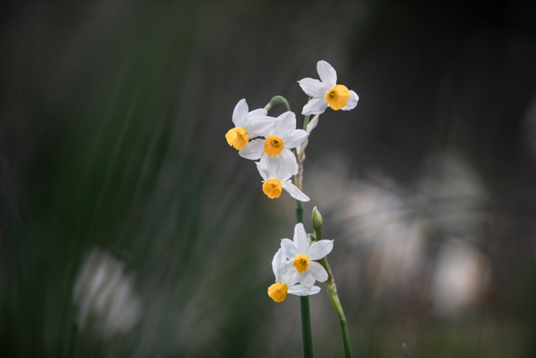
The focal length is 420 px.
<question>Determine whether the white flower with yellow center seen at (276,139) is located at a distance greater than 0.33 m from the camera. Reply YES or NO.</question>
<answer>NO</answer>
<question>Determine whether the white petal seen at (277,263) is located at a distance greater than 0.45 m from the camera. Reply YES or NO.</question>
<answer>NO</answer>
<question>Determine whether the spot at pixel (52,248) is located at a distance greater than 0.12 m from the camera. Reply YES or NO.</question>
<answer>YES</answer>
